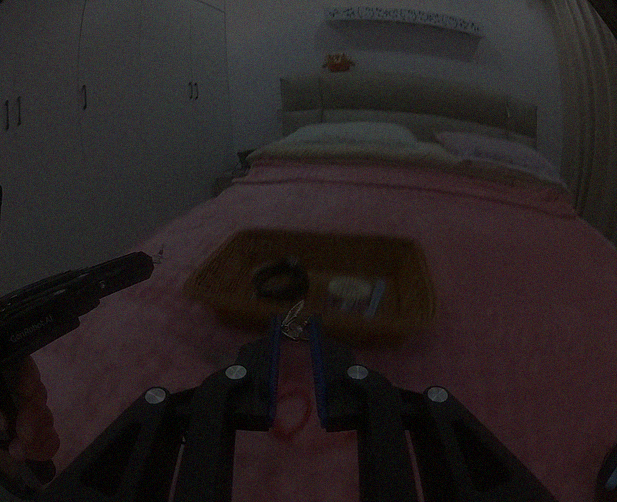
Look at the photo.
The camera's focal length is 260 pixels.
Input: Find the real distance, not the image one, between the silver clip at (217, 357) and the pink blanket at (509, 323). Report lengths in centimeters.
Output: 38.4 centimeters or so.
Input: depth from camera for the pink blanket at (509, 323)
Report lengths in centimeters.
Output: About 27.4 centimeters from the camera.
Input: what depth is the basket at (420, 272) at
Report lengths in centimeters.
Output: Approximately 29.9 centimeters.
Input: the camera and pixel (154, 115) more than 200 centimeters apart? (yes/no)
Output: No
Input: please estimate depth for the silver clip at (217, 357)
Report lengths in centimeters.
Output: About 26.1 centimeters.
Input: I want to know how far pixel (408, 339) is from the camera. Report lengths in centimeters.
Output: Depth: 27.7 centimeters.
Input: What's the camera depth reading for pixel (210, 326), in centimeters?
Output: Pixel (210, 326) sits about 30.5 centimeters away.
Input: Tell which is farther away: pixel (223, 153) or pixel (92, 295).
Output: Farther: pixel (223, 153)
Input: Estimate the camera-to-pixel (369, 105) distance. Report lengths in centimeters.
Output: Depth: 148.5 centimeters.
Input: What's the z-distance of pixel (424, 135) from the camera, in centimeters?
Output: The camera is 142.1 centimeters from pixel (424, 135).
